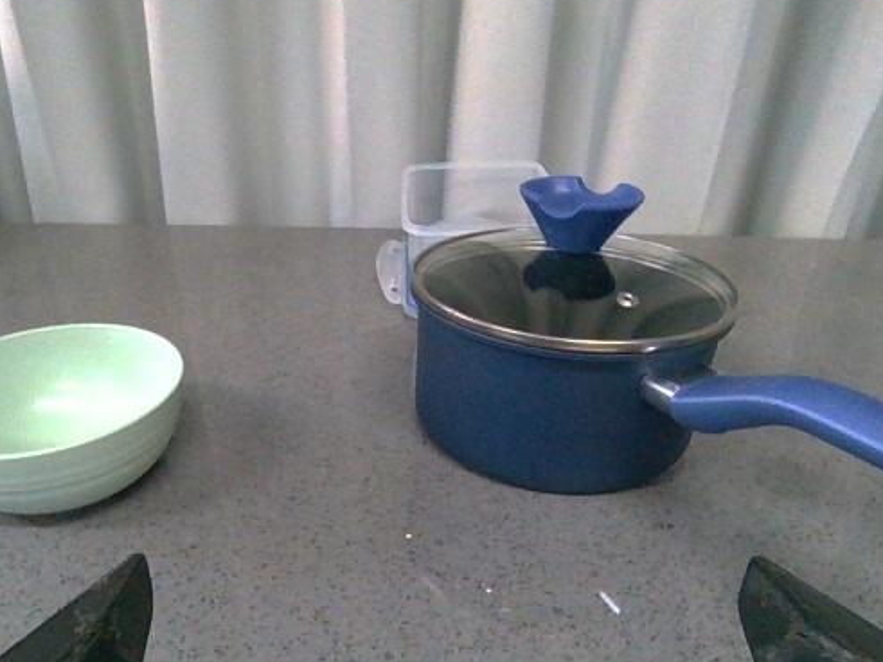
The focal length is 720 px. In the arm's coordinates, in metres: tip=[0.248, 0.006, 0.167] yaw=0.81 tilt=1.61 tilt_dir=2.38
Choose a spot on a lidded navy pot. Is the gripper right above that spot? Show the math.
Lidded navy pot: pixel (552, 405)
Where the gripper would land: below the picture
Error right in the picture ≈ 0.073 m
Error up in the picture ≈ 0.223 m
Picture right, in the arm's axes = (cos(yaw), sin(yaw)) = (cos(0.81), sin(0.81)) = (0.689, 0.724)
Picture up, in the arm's axes = (-sin(yaw), cos(yaw)) = (-0.724, 0.689)
Move = error right * picture right + error up * picture up = 0.073 * (0.689, 0.724) + 0.223 * (-0.724, 0.689) = (-0.111, 0.206) m
Goal = tip + move = (0.248, 0.006) + (-0.111, 0.206) = (0.137, 0.212) m
Distance to move = sqrt((-0.111)^2 + 0.206^2) = 0.234 m
Lined up (within 0.02 m)? 0.234 >= 0.02, so no
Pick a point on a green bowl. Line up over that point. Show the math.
Green bowl: pixel (38, 416)
Where the gripper would land: below the picture
Error right in the picture ≈ -0.204 m
Error up in the picture ≈ 0.279 m
Picture right, in the arm's axes = (cos(yaw), sin(yaw)) = (cos(0.81), sin(0.81)) = (0.689, 0.724)
Picture up, in the arm's axes = (-sin(yaw), cos(yaw)) = (-0.724, 0.689)
Move = error right * picture right + error up * picture up = -0.204 * (0.689, 0.724) + 0.279 * (-0.724, 0.689) = (-0.343, 0.045) m
Goal = tip + move = (0.248, 0.006) + (-0.343, 0.045) = (-0.095, 0.051) m
Distance to move = sqrt((-0.343)^2 + 0.045^2) = 0.346 m
Lined up to begin with (within 0.02 m)? 0.346 >= 0.02, so no
